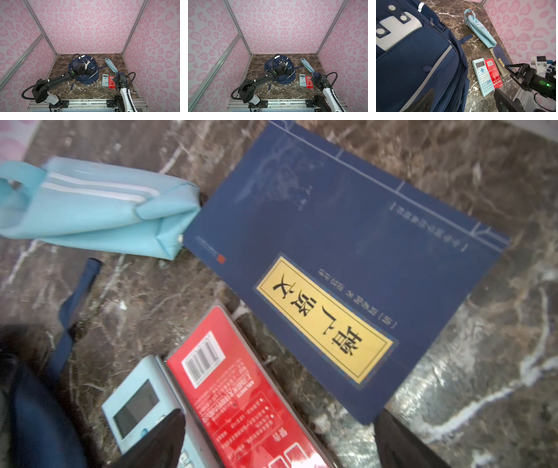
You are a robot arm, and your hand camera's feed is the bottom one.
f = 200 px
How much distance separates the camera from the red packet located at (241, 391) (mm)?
152
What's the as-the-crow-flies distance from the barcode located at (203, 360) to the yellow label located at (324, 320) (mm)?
109
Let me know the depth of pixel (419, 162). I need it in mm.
136
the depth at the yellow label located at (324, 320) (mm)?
131
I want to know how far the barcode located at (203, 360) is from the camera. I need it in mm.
169
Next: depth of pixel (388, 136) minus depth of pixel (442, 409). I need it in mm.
23
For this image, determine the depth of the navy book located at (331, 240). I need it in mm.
138
